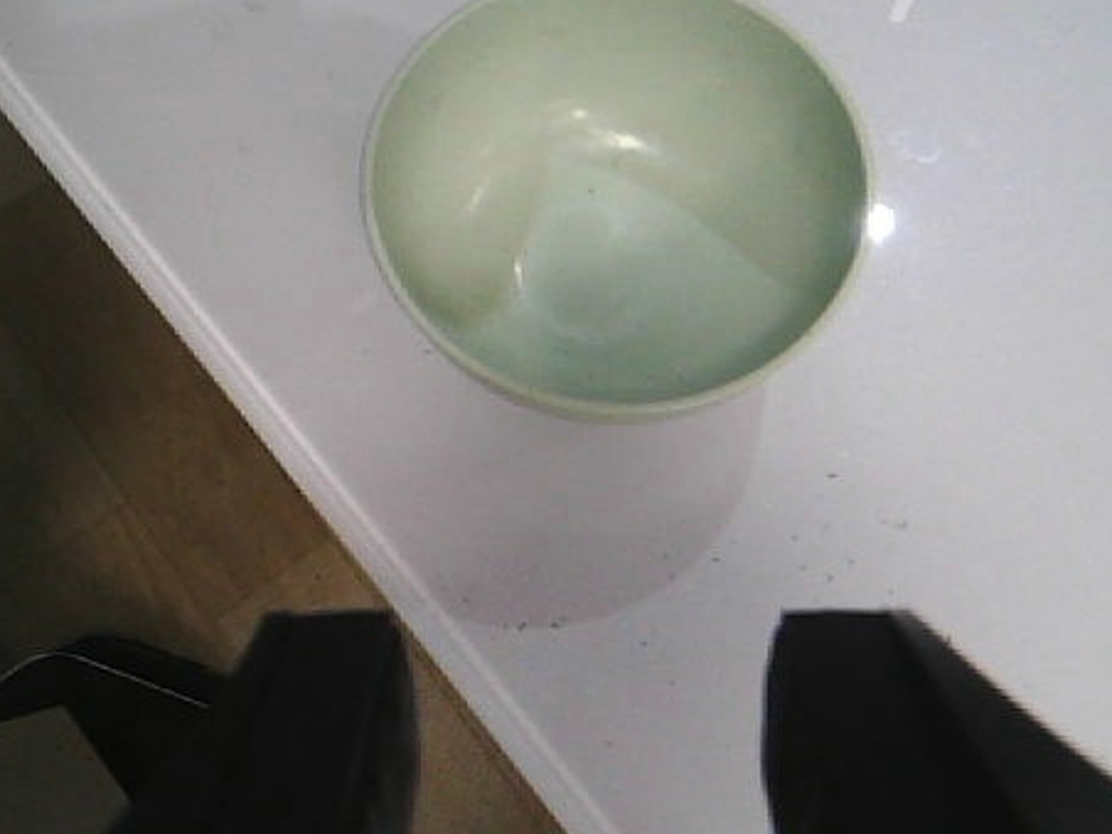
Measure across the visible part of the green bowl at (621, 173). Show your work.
True size ≈ 12.6 cm
Edges: (447, 23), (783, 359)
Apparent size = √((783 − 447)² + (359 − 23)²) = 475 px
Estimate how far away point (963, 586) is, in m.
0.35
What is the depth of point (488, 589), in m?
0.34
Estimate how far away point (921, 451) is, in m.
0.36
